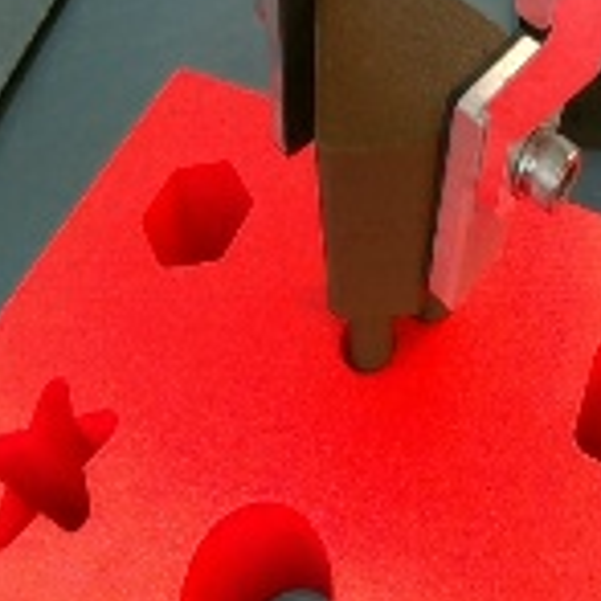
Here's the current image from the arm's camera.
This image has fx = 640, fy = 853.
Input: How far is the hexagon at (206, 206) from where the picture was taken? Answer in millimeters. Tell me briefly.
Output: Estimated at 224 mm.
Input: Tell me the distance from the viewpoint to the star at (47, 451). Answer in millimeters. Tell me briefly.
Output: Somewhere near 184 mm.
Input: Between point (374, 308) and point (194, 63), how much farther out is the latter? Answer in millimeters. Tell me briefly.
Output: Something like 183 mm.
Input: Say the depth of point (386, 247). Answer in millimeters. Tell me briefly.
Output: I'd estimate 126 mm.
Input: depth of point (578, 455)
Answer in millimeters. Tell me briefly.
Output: Looks like 144 mm.
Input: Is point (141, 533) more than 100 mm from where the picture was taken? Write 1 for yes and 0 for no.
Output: 1
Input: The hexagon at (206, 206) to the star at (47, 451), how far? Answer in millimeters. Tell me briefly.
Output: 79 mm
